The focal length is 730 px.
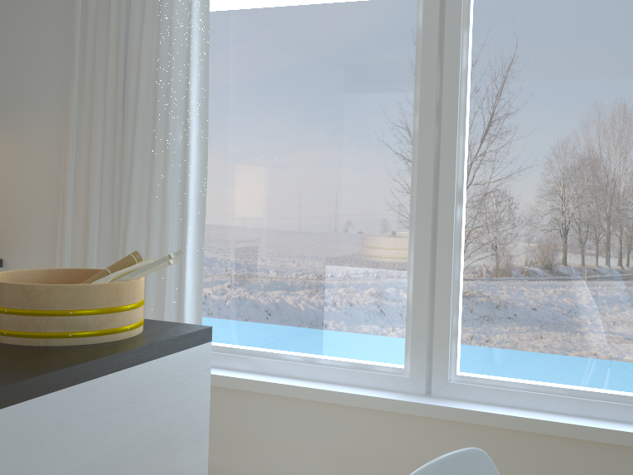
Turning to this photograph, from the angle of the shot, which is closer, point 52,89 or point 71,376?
point 71,376

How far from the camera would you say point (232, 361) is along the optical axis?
3204 mm

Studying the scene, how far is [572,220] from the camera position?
8.72ft

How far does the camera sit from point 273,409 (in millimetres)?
3066

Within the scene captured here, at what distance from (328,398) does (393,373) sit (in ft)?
0.91

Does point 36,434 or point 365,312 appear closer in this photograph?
point 36,434

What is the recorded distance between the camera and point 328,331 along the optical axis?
3055 mm

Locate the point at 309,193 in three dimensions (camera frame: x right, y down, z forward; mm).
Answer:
(-29, -184, 3066)

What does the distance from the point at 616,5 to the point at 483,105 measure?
0.58 m

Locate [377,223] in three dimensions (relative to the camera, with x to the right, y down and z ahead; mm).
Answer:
(246, -57, 2954)

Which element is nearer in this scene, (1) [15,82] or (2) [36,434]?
(2) [36,434]

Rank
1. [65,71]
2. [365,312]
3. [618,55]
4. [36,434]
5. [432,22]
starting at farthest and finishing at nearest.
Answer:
1. [65,71]
2. [365,312]
3. [432,22]
4. [618,55]
5. [36,434]

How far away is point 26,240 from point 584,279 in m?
2.53

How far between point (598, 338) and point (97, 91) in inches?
91.5

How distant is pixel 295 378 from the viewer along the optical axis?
308 centimetres

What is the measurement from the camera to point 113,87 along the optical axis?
128 inches

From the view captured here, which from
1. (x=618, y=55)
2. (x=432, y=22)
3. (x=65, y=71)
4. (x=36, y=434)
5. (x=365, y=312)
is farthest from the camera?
(x=65, y=71)

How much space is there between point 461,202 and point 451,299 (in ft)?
1.23

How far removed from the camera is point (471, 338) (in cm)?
282

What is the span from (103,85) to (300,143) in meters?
0.94

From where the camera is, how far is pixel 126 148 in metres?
3.18

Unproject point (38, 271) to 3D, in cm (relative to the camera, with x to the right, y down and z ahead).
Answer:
(-74, 9, 197)

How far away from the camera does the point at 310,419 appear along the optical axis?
3001mm
